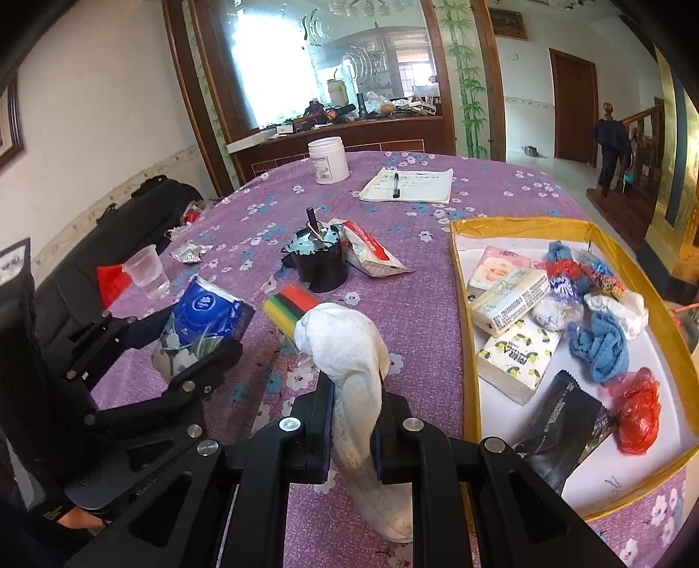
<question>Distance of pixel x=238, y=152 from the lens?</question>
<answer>Somewhere near 53.3 in.</answer>
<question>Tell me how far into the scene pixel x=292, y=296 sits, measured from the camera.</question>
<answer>10.8 in or so.</answer>
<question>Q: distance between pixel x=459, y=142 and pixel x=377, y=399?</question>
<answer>About 57.3 in, straight-line.</answer>
